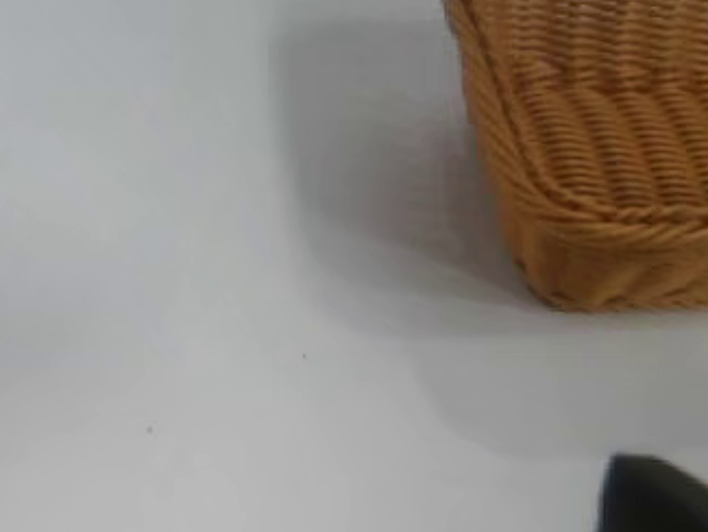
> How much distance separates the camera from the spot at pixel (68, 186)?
429 mm
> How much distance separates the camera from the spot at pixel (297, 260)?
415 mm
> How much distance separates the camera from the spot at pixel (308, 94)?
489 mm
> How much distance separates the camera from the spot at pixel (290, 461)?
350 mm
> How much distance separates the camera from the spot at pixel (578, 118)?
500 mm
